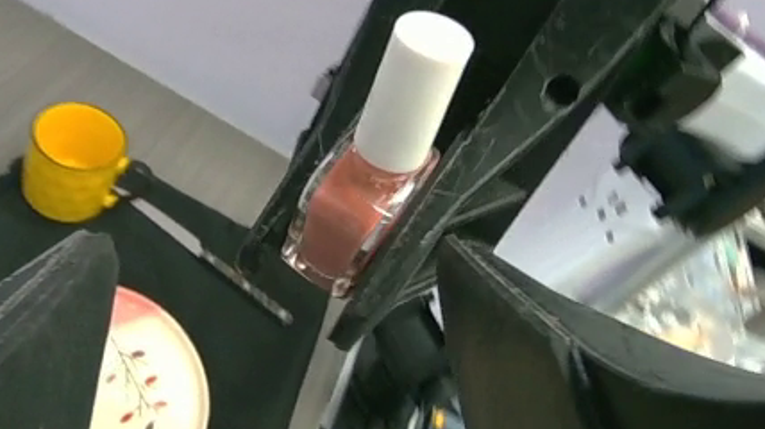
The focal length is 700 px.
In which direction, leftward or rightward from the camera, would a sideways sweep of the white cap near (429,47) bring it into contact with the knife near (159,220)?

Leftward.

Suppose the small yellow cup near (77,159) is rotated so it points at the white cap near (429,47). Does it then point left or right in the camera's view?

Right.

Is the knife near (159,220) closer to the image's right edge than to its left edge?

No.

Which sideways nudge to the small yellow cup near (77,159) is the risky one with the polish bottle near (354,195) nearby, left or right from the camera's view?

Right.

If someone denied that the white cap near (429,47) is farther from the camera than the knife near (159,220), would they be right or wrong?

Right.

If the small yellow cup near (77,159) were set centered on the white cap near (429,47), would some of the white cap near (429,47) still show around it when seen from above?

No.

